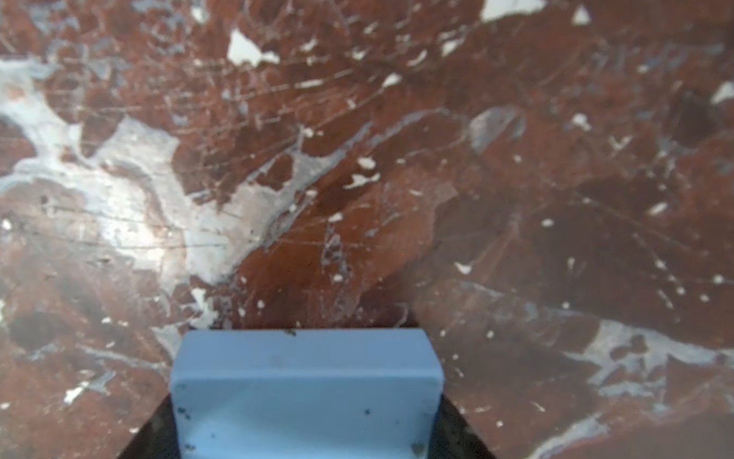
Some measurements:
**Question:** How far does the table at (301, 101) lie from the point of view of this shot in inches?
**Answer:** 2.7 in

**Question:** How far does the camera sit from the surface at (485, 288) in inches?
**Answer:** 3.9 in

**Question:** camera to the surface at (228, 360) distance pls
Use inches.
**Answer:** 3.2 in

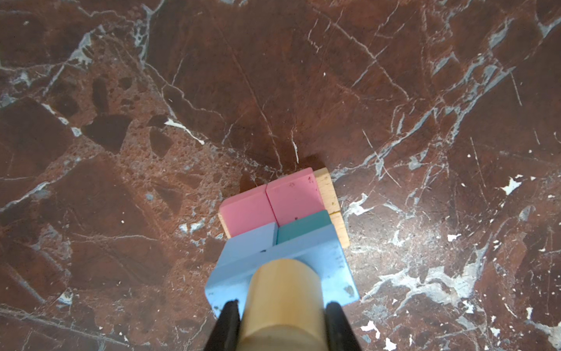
**Question:** How far does the tan cylinder at (283, 333) lie from the point of view of this shot in inches?
**Answer:** 3.0 in

**Question:** How far does the camera sit from the surface at (133, 172) in inches?
**Answer:** 7.1 in

**Question:** camera to the light blue block at (327, 264) distance pls
Use inches.
**Answer:** 4.2 in

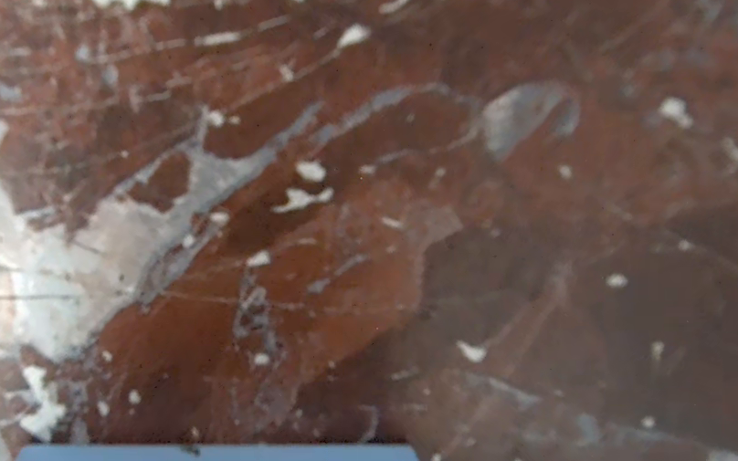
**Question:** How far does the surface at (659, 204) lie from the point of view of this shot in inches?
**Answer:** 3.7 in

**Question:** How far does the camera sit from the surface at (286, 151) in inches?
**Answer:** 3.1 in

**Question:** camera to the surface at (176, 107) distance pls
Use inches.
**Answer:** 2.9 in

